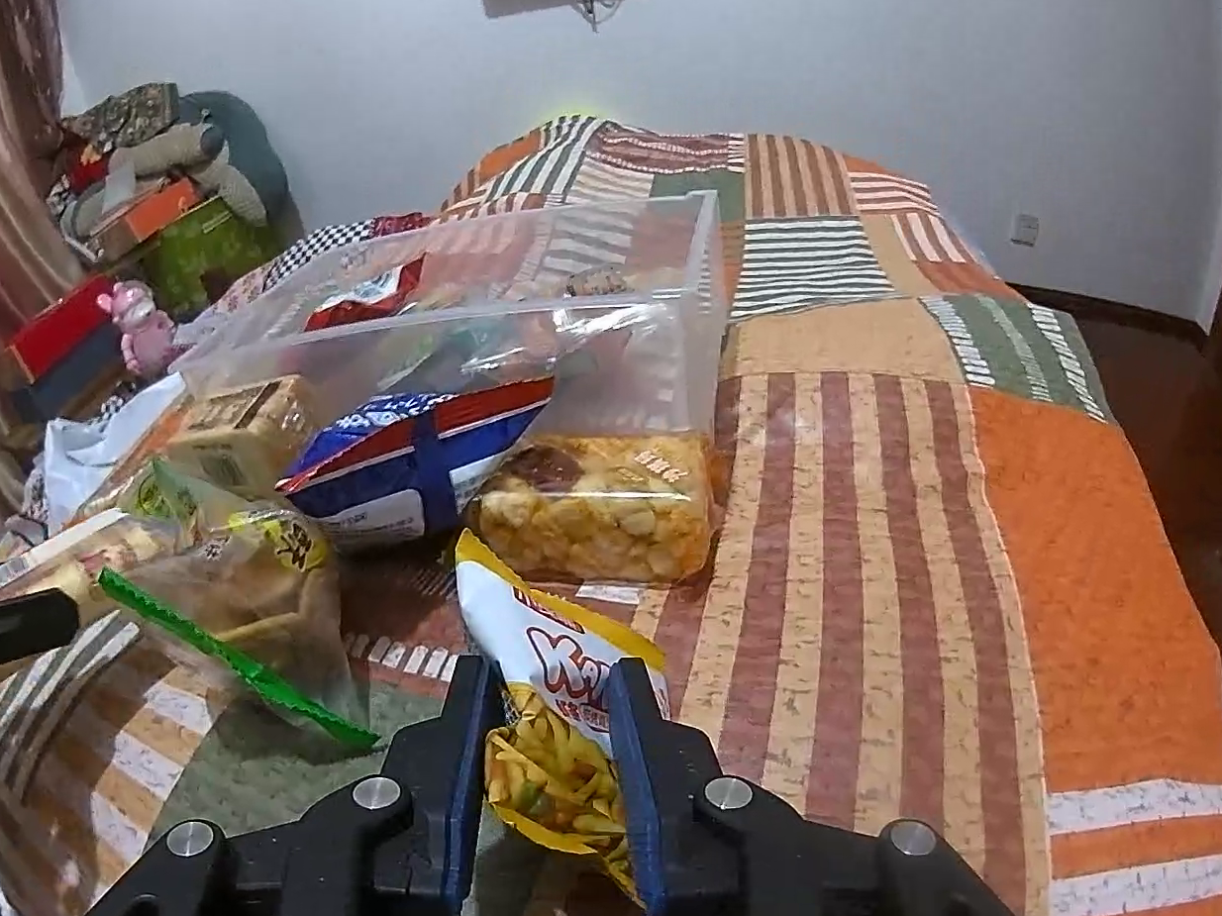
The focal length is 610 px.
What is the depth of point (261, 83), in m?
1.29
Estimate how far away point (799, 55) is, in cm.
104.2
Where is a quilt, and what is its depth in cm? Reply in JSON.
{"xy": [1007, 517], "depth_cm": 17.4}
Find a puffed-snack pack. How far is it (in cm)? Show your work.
Location: (601, 507)
Endpoints: (469, 509), (714, 509)
Size in the image = 714 - 469 = 245 px
Physical size ≈ 7.4 cm
Distance from the camera = focal length * physical size / size in the image = 610 * 7.4 / 245 = 18.4 cm
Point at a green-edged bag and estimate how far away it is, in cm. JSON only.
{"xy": [245, 566], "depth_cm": 14.9}
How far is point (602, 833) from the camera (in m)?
0.10
